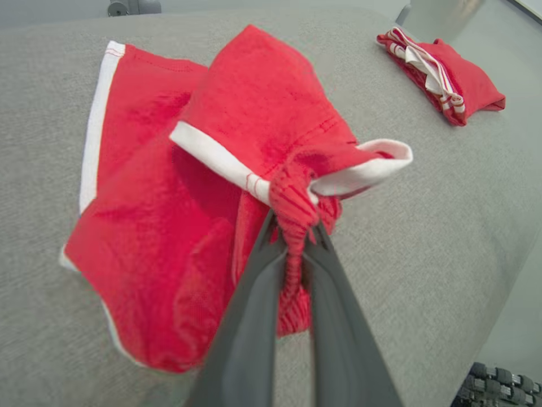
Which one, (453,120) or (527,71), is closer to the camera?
(453,120)

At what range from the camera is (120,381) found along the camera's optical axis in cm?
13.8

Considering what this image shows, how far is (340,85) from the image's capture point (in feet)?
1.044

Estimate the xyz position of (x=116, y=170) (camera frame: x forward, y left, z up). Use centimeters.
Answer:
(18.4, 10.3, 2.2)

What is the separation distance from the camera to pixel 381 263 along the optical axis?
0.216 meters

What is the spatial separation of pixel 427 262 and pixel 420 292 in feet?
0.097

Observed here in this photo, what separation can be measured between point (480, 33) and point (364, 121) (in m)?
2.646

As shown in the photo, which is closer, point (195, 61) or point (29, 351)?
point (29, 351)

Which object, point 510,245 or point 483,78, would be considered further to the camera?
point 483,78

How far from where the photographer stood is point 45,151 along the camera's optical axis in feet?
0.596

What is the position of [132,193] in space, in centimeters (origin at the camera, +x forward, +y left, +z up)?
(16.3, 8.1, 0.6)

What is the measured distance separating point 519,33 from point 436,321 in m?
3.456

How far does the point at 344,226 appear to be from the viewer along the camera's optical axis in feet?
0.715

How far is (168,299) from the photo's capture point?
5.75 inches

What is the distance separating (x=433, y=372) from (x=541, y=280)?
888 millimetres

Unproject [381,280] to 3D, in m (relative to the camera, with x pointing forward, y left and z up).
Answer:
(0.210, -0.085, -0.059)

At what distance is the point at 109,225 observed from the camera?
156 millimetres

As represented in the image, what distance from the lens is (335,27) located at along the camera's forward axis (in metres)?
0.412

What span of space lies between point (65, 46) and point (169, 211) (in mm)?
208

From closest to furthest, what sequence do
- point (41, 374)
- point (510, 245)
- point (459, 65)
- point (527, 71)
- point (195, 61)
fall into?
point (41, 374)
point (195, 61)
point (510, 245)
point (459, 65)
point (527, 71)

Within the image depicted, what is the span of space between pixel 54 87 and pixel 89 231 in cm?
13.8

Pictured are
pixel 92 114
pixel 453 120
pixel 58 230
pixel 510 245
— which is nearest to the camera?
pixel 58 230

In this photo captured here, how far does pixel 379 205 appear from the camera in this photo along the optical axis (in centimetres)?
24.1
